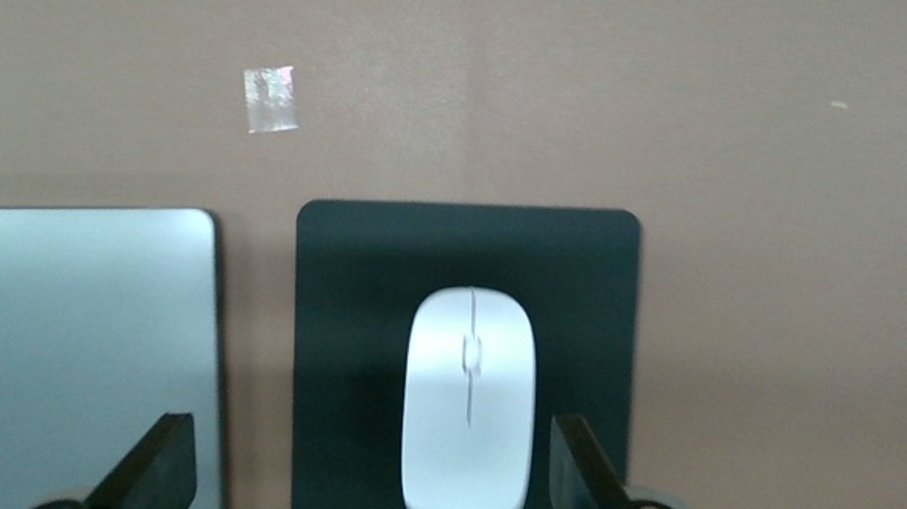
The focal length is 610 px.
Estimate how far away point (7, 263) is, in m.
0.28
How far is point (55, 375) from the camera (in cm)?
28.3
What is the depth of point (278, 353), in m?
0.29
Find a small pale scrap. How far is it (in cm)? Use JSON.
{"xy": [267, 85], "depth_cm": 28.3}
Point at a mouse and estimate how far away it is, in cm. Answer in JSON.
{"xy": [472, 348], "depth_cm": 27.1}
